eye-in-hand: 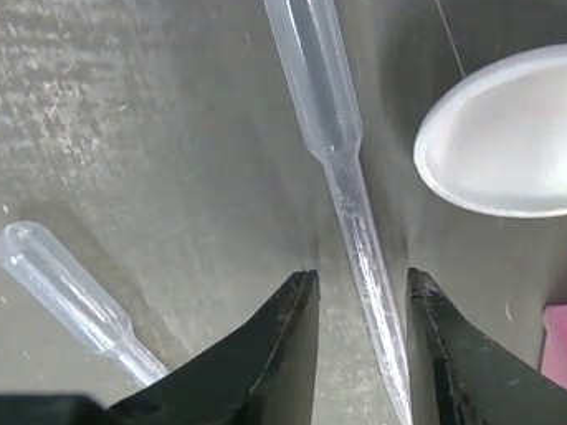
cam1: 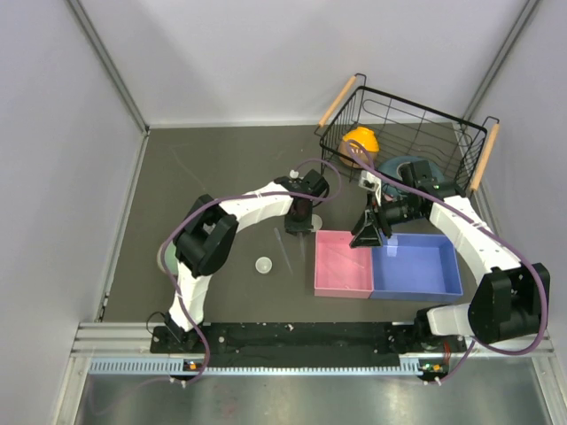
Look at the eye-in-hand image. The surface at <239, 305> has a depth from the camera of 0.164m.
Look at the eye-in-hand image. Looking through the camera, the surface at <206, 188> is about 0.145m away.
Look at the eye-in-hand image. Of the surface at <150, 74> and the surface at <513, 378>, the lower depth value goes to the surface at <513, 378>.
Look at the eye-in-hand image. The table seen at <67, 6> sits 0.124m from the camera.
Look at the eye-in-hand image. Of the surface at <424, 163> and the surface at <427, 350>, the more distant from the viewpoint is the surface at <424, 163>.
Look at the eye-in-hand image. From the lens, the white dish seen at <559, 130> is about 0.121m away.
